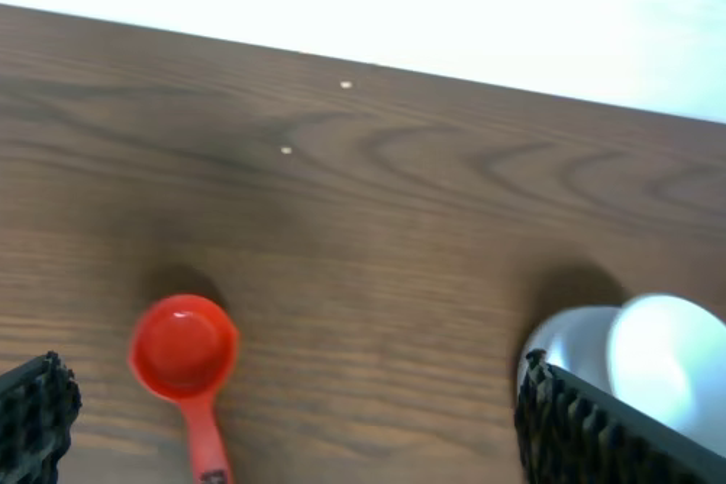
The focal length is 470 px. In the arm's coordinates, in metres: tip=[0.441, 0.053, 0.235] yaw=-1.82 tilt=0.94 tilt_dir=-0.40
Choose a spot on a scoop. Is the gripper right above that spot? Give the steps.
Scoop: pixel (186, 336)
Spot straight below the gripper: (224, 437)
Offset right in the image: about -0.031 m
Offset up in the image: about 0.061 m
Image right, in the arm's axes = (cos(yaw), sin(yaw)) = (cos(-1.82), sin(-1.82)) = (-0.247, -0.969)
Image up, in the arm's axes = (-sin(yaw), cos(yaw)) = (0.969, -0.247)
Move = offset right * image right + offset up * image up = -0.031 * (-0.247, -0.969) + 0.061 * (0.969, -0.247) = (0.067, 0.015) m
New position = tip + move = (0.441, 0.053) + (0.067, 0.015) = (0.508, 0.068) m
Distance to move = sqrt(0.067^2 + 0.015^2) = 0.069 m
Lined up (within 0.02 m)? 0.069 >= 0.02, so no
